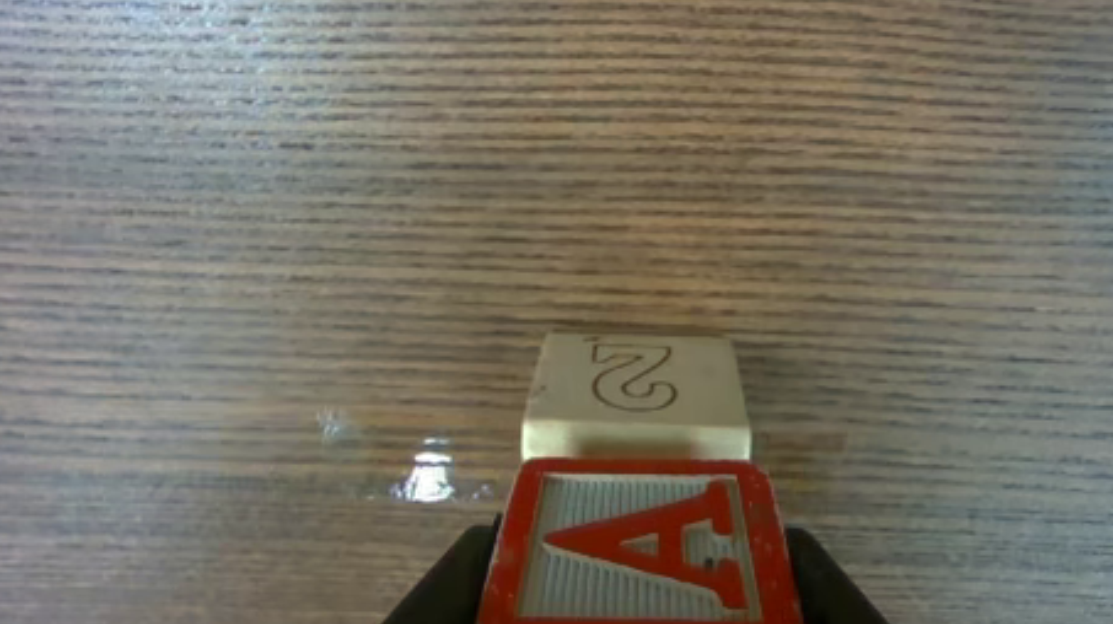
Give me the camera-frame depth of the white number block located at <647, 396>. roughly 11.1 centimeters
